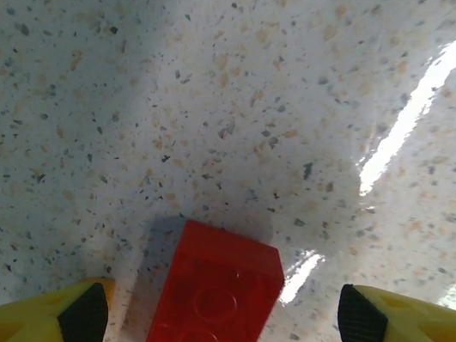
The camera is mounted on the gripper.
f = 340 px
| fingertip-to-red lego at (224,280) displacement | right 0 millimeters / up 5 millimeters / forward 3 millimeters |
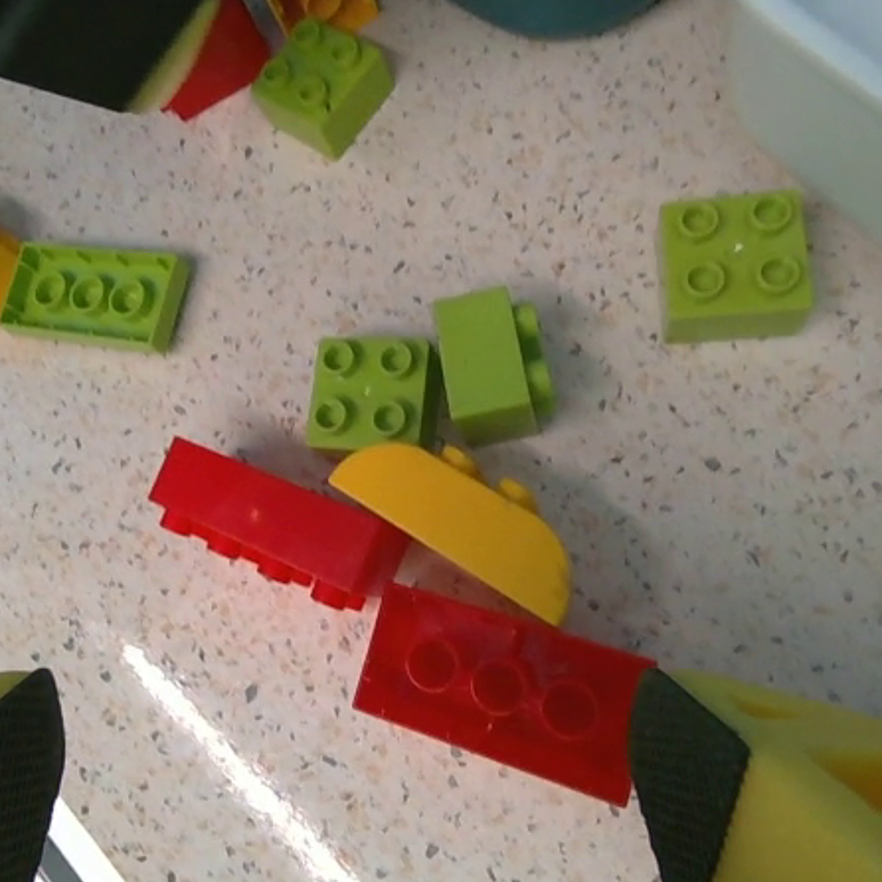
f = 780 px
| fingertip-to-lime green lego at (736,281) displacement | right 95 millimeters / up 21 millimeters / forward 114 millimeters |
